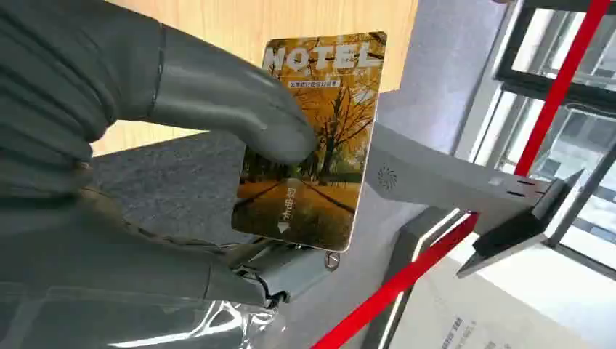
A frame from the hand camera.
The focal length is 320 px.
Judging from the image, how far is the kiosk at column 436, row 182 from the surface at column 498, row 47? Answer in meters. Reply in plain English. Going straight from the kiosk at column 436, row 182 to the surface at column 498, row 47 covers 2.30 m.
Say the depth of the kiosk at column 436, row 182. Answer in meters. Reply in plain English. The kiosk at column 436, row 182 sits 1.07 m from the camera.
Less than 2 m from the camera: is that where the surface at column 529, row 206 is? yes
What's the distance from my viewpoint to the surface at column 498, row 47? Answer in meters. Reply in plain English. The range from the camera to the surface at column 498, row 47 is 2.68 m.
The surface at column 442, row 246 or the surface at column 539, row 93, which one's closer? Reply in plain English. Between the surface at column 539, row 93 and the surface at column 442, row 246, the one closer to the camera is the surface at column 442, row 246.
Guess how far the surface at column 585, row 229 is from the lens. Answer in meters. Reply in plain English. The surface at column 585, row 229 is at a depth of 3.08 m.
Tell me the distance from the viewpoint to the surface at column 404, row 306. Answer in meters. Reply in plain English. The camera is separated from the surface at column 404, row 306 by 3.33 m.
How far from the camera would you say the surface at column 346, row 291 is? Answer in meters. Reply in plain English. The surface at column 346, row 291 sits 2.77 m from the camera.
